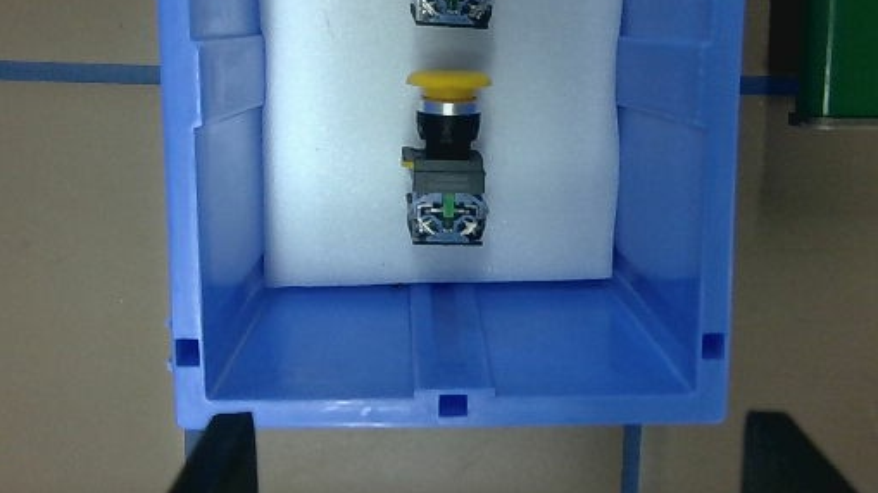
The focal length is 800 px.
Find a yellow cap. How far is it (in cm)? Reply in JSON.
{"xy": [442, 85], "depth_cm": 35.8}
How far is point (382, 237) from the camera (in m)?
0.393
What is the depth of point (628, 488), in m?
0.451
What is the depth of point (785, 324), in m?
0.443
